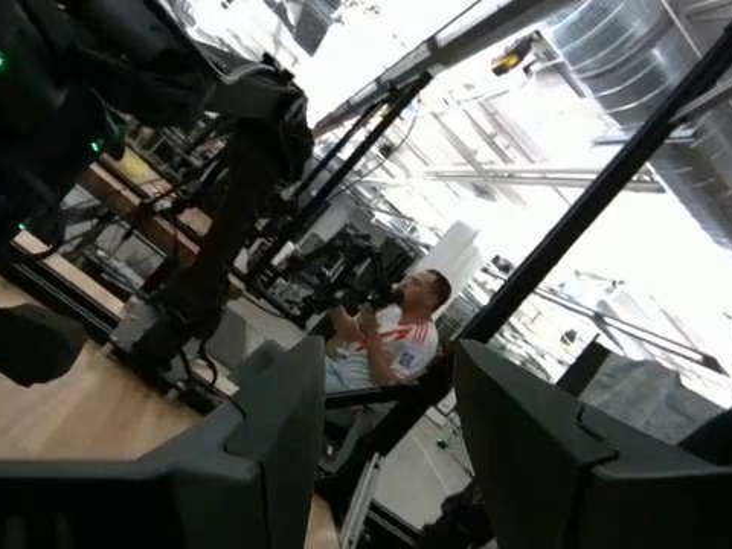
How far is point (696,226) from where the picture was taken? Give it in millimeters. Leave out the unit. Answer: 2757
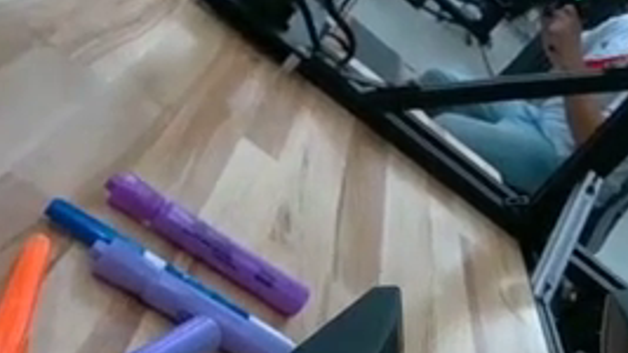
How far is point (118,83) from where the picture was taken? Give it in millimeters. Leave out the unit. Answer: 526
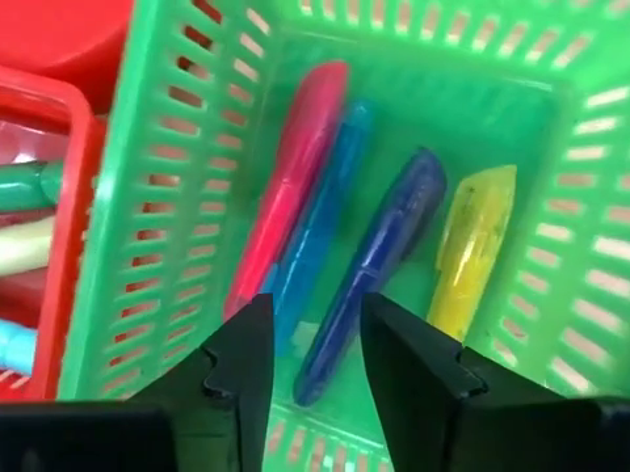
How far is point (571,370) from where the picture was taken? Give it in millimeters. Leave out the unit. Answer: 93
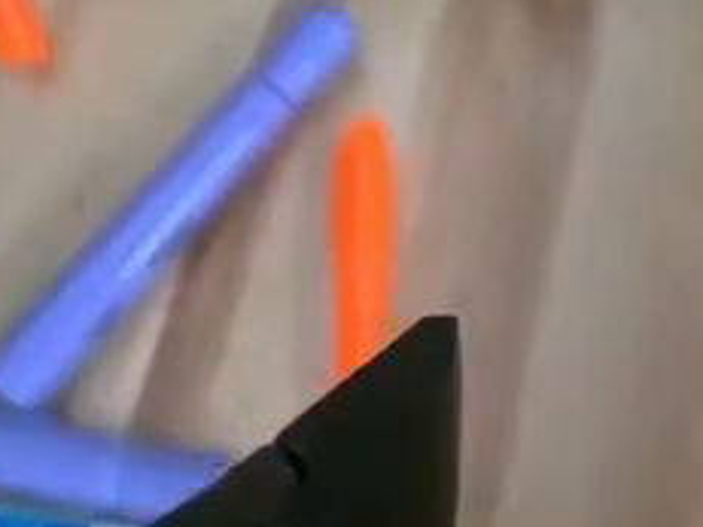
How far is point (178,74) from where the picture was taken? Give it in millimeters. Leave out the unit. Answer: 269
